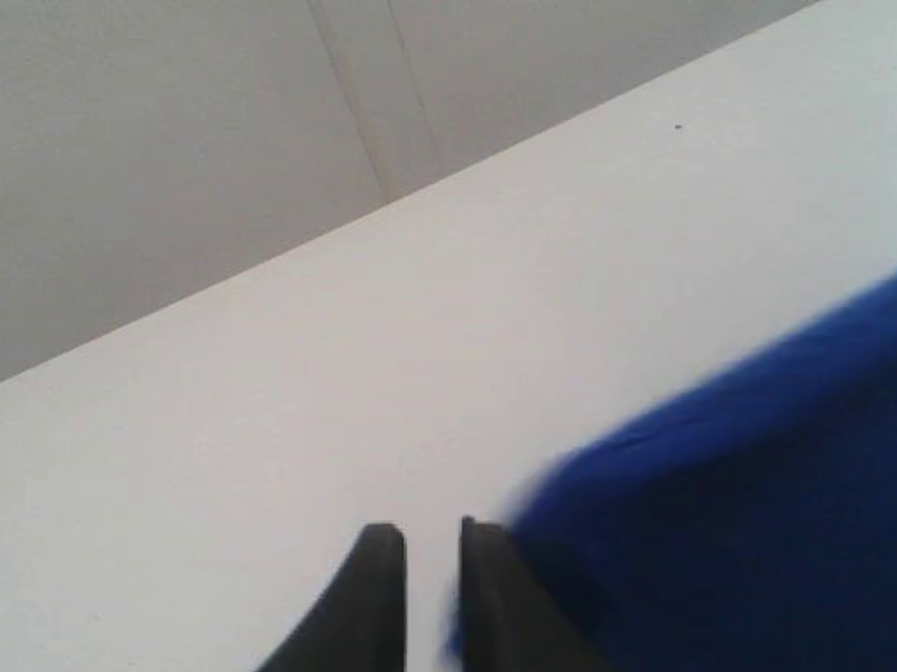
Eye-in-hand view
1. In which direction and by how much should the end effector translate sideways to align with the towel @ (757,551)? [metres] Use a full sentence.
The horizontal offset in the image from the tool tip to the towel @ (757,551) is 0.08m right.
2. In the approach direction, what's the distance between the fingertips and the towel @ (757,551)? [metres] Use a full sentence.
Projected onto the approach axis, the distance from the fingertips to the towel @ (757,551) comes to 0.06m.
